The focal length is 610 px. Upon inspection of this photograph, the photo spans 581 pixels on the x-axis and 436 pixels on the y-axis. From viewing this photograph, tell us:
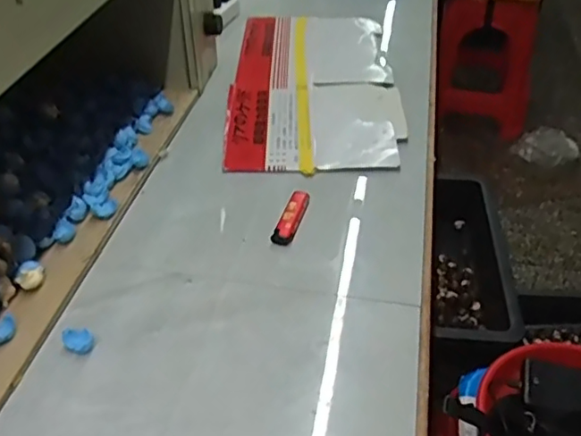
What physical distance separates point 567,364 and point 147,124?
615mm

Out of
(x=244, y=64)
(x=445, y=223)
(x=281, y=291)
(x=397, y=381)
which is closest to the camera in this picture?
(x=397, y=381)

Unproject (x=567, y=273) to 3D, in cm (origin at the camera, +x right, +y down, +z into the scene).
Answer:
(69.1, 13.9, 151.7)

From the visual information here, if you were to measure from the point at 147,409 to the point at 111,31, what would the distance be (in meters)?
0.484

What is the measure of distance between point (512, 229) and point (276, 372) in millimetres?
1309

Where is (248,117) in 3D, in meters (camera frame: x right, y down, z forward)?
(-0.052, -0.126, 0.760)

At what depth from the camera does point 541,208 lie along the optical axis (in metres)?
1.722

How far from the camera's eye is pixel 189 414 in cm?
46.3

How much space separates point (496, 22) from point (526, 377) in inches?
50.03

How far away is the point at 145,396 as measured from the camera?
1.554ft

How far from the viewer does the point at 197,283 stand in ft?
1.852

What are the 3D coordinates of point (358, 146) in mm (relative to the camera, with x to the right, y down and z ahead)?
(80, -84, 714)

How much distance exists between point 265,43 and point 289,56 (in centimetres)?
6.6

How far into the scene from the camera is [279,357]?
50.2 cm

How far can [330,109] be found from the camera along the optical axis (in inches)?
30.85

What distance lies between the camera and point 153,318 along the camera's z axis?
1.747 feet

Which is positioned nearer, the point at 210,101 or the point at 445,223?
the point at 210,101

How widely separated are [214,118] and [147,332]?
12.90 inches

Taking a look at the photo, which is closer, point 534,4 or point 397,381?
point 397,381

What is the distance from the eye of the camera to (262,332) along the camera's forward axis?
0.520 meters

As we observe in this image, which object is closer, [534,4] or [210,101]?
[210,101]

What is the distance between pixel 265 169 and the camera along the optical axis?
688mm

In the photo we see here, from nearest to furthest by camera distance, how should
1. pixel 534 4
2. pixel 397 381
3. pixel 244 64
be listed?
pixel 397 381 < pixel 244 64 < pixel 534 4
